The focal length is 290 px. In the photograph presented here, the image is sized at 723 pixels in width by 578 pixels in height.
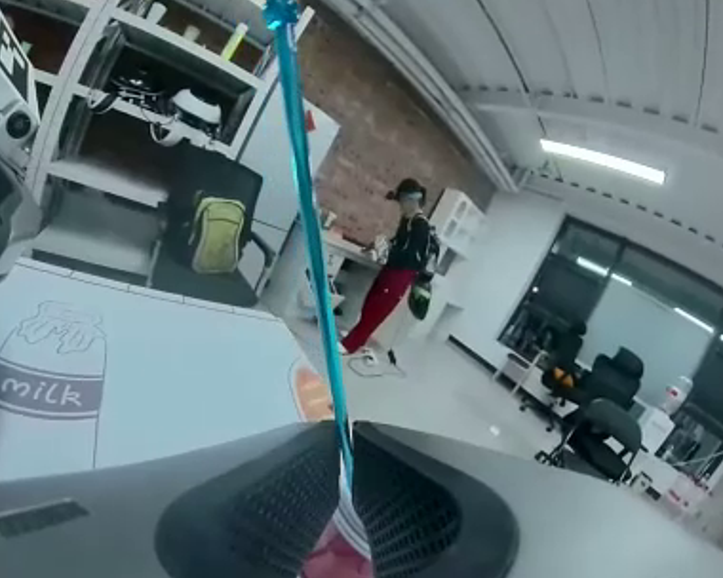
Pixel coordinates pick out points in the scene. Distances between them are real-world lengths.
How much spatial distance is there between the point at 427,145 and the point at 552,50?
171.4cm

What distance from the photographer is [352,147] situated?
2635 millimetres

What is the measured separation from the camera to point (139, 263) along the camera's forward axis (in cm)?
152.0

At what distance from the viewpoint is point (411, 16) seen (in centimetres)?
198.7

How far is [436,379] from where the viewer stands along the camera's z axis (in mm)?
2800

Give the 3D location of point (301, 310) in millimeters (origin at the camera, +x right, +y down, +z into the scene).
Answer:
(-524, 194, 2487)

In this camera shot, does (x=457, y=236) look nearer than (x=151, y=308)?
No

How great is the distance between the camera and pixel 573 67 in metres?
1.640

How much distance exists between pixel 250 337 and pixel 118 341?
0.514 ft

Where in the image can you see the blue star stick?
(303, 173)

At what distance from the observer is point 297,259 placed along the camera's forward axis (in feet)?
7.763

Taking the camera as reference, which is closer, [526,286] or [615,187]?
[615,187]

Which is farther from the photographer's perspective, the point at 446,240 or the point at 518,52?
the point at 446,240

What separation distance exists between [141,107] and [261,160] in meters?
0.760

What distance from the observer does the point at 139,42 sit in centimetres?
114.7

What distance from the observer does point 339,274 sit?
116.22 inches

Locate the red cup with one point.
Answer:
(335,561)

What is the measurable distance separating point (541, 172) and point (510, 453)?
3.693 metres

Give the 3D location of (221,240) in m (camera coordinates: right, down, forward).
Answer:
(-0.664, -0.228, 1.273)
